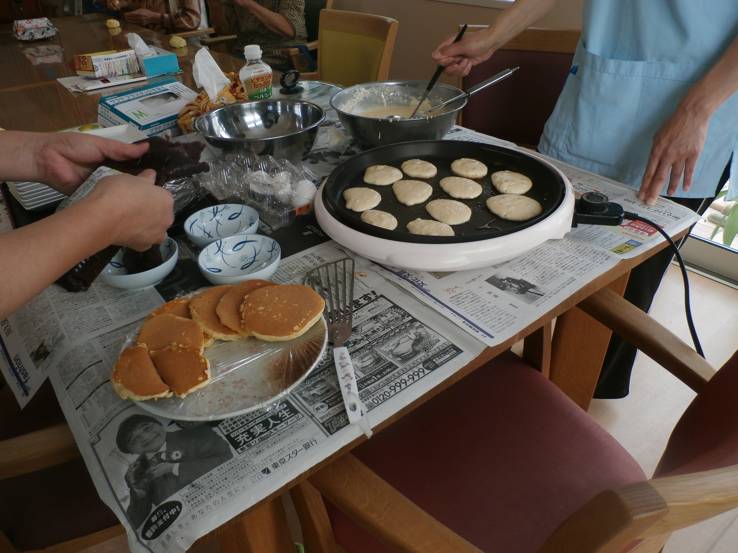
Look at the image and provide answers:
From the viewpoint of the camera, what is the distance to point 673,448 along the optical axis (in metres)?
0.64

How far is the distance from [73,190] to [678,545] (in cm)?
165

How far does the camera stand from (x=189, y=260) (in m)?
0.89

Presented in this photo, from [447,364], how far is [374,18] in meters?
1.90

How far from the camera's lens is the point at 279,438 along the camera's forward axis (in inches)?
22.3

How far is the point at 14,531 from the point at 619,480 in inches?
41.3

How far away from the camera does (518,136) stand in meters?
1.83

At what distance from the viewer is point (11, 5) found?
522cm

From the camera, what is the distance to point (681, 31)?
1029 millimetres

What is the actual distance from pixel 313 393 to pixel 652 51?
1.12 metres

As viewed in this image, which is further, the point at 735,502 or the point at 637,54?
the point at 637,54

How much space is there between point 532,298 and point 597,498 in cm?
39

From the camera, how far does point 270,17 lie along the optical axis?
2.85 meters

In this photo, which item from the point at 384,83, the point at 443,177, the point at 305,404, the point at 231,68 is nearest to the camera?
the point at 305,404

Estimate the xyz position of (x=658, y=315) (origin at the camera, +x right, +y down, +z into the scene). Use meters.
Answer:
(1.20, 0.16, 1.91)

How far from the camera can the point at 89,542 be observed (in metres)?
0.85

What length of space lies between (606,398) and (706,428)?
43.5 inches

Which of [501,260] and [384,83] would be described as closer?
[501,260]

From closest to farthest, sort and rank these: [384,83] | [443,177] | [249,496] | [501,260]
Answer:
[249,496]
[501,260]
[443,177]
[384,83]

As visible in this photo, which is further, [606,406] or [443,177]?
[606,406]

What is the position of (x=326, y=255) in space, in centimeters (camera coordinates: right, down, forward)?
(-8, -4, 90)

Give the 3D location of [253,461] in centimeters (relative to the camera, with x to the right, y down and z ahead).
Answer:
(-14, 22, 54)

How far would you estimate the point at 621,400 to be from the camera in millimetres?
1613
